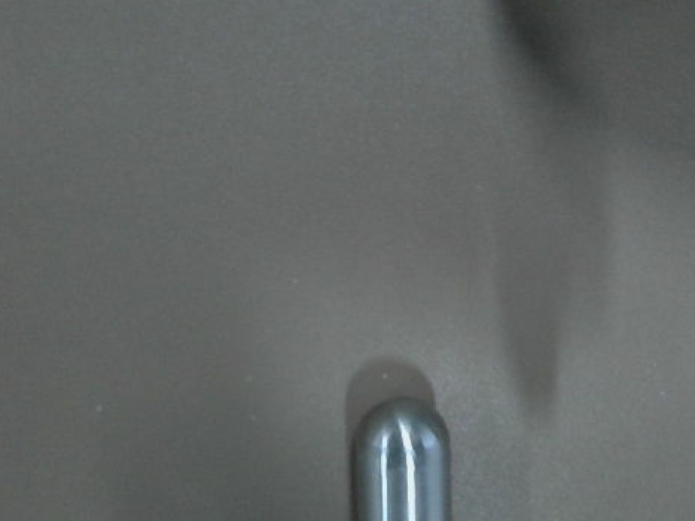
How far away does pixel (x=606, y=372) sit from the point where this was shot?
Approx. 18.7 centimetres
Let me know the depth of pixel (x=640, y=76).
Approx. 17.3 centimetres
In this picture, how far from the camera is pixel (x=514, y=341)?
Approx. 18.5 centimetres
